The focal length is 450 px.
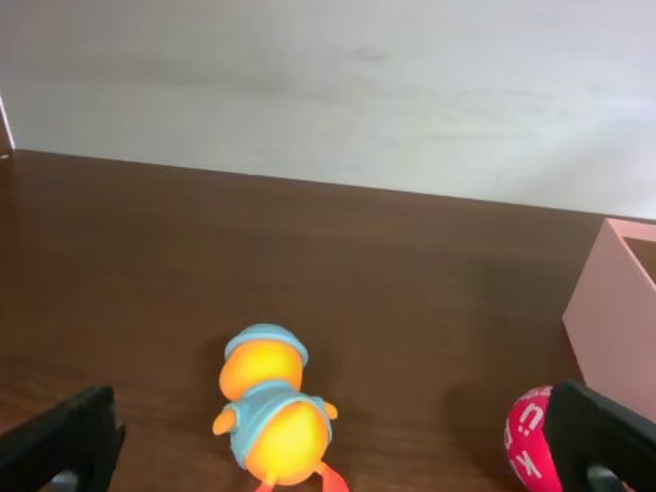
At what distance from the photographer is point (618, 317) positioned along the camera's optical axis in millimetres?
315

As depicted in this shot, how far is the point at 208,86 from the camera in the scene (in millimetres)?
638

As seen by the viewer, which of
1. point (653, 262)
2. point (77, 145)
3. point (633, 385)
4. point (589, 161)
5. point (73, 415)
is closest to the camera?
point (73, 415)

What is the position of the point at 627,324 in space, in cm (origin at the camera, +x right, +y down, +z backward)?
(20.7, 5.4, -30.1)

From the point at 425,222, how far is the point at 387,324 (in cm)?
21.5

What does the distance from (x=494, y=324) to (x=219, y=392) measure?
241mm

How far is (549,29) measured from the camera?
531 mm

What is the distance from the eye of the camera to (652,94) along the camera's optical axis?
0.54 metres

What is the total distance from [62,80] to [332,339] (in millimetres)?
595

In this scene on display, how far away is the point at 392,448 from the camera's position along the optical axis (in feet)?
0.93

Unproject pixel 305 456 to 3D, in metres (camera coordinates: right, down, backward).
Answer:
(-0.012, 0.114, -0.241)

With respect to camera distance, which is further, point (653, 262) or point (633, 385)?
point (653, 262)

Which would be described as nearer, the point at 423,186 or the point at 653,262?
the point at 653,262

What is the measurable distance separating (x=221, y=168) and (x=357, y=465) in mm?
526

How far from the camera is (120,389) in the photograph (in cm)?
31.9

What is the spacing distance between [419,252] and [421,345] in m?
0.15

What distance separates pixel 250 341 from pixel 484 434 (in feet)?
0.56

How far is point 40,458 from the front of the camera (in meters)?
0.07

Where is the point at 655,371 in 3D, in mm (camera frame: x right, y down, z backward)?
(195, 75, -259)

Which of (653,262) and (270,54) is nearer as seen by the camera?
(653,262)

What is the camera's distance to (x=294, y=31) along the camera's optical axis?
1.914 feet

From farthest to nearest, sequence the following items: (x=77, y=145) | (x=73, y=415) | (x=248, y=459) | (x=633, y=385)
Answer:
(x=77, y=145) → (x=633, y=385) → (x=248, y=459) → (x=73, y=415)

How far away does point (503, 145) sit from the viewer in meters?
0.60
